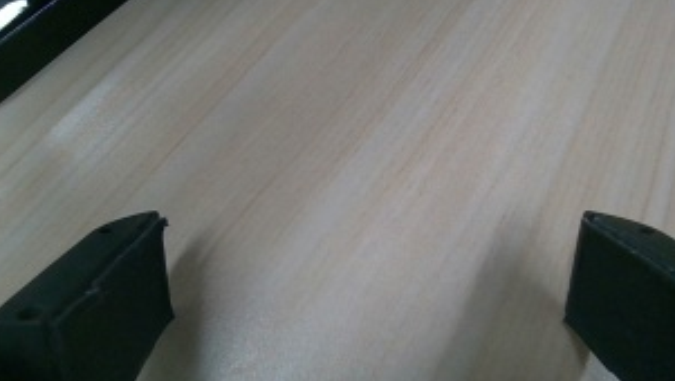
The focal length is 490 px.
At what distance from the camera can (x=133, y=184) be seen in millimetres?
114

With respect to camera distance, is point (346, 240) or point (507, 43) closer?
point (346, 240)

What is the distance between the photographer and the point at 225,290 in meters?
0.102

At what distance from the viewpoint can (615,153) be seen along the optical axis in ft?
0.405

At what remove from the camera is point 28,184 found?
11.3 cm

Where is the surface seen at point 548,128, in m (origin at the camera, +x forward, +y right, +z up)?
(0.127, 0.054, 0.016)

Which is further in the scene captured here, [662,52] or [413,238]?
[662,52]

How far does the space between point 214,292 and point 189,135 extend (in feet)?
0.138

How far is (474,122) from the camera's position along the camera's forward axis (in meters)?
0.127

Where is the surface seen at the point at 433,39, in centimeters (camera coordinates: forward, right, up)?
(14.2, 2.7, 4.3)

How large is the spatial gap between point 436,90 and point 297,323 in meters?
0.072

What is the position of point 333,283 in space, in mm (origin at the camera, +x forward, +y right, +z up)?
(104, -1, -20)

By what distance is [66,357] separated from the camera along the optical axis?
59 millimetres

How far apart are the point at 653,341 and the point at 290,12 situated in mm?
121

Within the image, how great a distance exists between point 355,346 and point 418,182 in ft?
0.137

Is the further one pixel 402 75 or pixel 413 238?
pixel 402 75

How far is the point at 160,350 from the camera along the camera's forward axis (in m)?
0.095

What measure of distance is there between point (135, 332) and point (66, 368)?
0.017m

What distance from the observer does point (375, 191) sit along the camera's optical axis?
116 millimetres

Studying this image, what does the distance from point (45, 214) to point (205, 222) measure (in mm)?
37

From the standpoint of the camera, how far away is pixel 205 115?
0.125 meters
